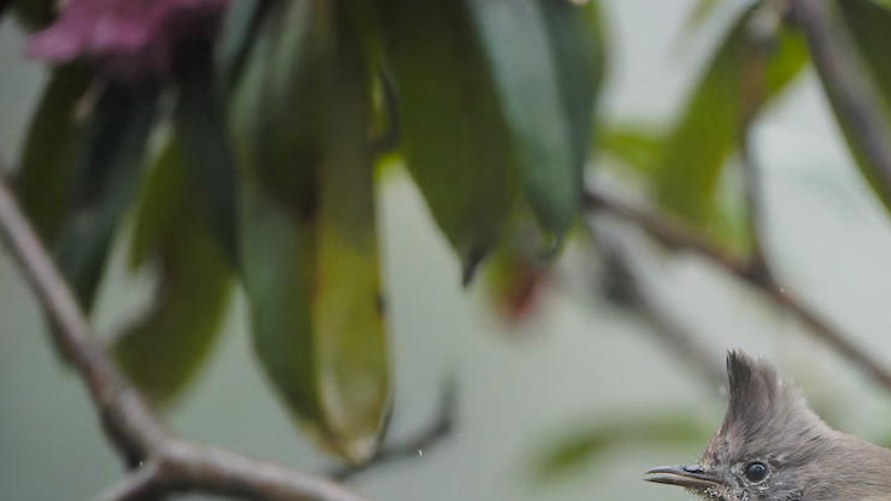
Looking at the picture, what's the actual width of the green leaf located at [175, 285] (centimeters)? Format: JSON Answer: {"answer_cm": 3.0}
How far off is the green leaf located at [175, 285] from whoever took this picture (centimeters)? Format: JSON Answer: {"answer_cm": 49.5}
